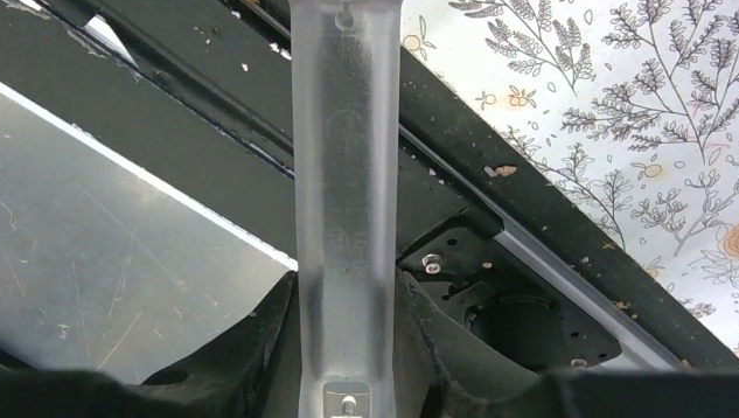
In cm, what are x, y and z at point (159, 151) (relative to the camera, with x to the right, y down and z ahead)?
(-12.4, -3.4, 29.2)

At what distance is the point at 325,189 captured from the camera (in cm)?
11.5

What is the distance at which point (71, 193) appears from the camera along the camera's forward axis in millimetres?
319

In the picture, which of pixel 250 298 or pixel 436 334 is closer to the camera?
pixel 436 334

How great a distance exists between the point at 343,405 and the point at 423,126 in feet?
0.64

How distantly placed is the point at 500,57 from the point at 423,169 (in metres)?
0.08

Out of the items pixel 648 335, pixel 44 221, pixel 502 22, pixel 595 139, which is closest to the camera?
pixel 502 22

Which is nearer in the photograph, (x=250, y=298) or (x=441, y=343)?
(x=441, y=343)

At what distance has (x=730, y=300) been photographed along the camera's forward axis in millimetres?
368

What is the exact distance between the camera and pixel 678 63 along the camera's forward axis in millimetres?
251

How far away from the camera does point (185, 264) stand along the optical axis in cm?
36.1

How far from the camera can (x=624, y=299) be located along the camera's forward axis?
40.0 centimetres

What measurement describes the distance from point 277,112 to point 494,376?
228mm

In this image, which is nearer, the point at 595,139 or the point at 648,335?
the point at 595,139

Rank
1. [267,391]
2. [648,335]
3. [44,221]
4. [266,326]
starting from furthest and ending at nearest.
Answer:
[648,335] → [44,221] → [266,326] → [267,391]

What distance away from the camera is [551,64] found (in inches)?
9.99

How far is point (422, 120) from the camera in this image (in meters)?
0.30

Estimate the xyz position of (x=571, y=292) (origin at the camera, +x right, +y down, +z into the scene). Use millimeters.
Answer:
(144, 60, 366)

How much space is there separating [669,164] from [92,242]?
0.38m

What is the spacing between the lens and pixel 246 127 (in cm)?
28.3

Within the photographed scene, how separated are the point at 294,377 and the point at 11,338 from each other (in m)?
0.46

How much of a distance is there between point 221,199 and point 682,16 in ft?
0.86

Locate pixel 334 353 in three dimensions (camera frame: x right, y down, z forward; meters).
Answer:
(-0.009, 0.036, 0.126)
